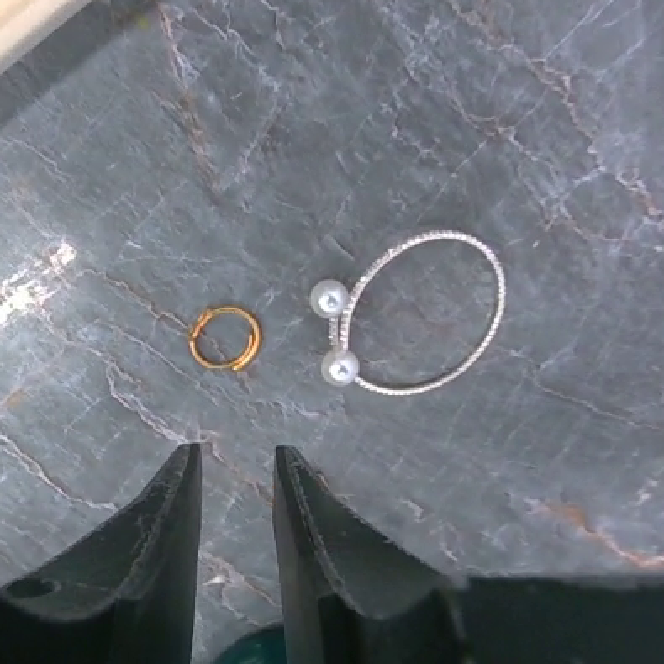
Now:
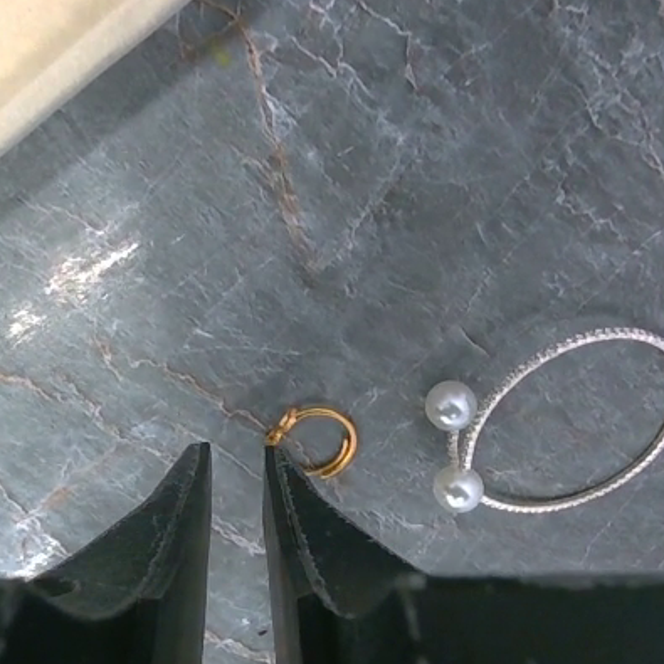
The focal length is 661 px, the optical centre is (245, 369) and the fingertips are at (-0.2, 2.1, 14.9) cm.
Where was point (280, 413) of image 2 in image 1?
[198, 314]
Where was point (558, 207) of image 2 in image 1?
[394, 140]
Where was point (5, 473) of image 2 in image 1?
out of view
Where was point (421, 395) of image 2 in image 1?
[306, 295]
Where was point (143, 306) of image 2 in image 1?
[86, 223]
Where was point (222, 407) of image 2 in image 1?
[151, 310]
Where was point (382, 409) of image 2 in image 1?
[278, 308]
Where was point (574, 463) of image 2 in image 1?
[430, 352]
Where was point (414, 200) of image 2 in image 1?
[289, 134]
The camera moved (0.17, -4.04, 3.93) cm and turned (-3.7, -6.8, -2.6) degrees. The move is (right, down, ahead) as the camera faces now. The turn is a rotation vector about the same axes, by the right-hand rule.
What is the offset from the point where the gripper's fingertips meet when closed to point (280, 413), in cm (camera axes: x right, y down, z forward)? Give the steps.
In image 1: (198, 314)
Lens distortion: small
Corrected for the turn = (198, 314) rotated by (3.7, 6.8, 2.6) degrees = (280, 270)
Shift in y = 270 - 413 = -143 px
Pixels from centre = 270 - 369 = -99 px
Depth = (focal length * move down - pixels from centre * move ahead) / shift = (661 * (-4.04) - (-99) * 3.93) / (-143) = (-2670.44 - (-389.07)) / (-143) = -2281.37 / (-143) = 16.0 cm
Right of the camera = (x - centre x) * depth / focal length = (280 - 245) * 16.0 / 661 = 0.8 cm
Down from the camera = (y - centre y) * depth / focal length = (413 - 369) * 16.0 / 661 = 1.1 cm
From the fingertips = (right, down, depth) - fingertips = (0.8, 1.1, 16.0) - (-0.2, 2.1, 14.9) = (1.0, -1.0, 1.1) cm
Between the fingers? maybe
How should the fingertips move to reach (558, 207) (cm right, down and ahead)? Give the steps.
In image 1: (394, 140)
Lens distortion: small
Corrected for the turn = (394, 140) rotated by (3.7, 6.8, 2.6) degrees = (496, 91)
Shift in y = 91 - 207 = -116 px
Pixels from centre = 91 - 369 = -278 px
Depth = (focal length * move down - pixels from centre * move ahead) / shift = (661 * (-4.04) - (-278) * 3.93) / (-116) = (-2670.44 - (-1092.54)) / (-116) = -1577.9 / (-116) = 13.6 cm
Right of the camera = (x - centre x) * depth / focal length = (558 - 245) * 13.6 / 661 = 6.4 cm
Down from the camera = (y - centre y) * depth / focal length = (207 - 369) * 13.6 / 661 = -3.3 cm
From the fingertips = (right, down, depth) - fingertips = (6.4, -3.3, 13.6) - (-0.2, 2.1, 14.9) = (6.6, -5.4, -1.3) cm
Between the fingers? no
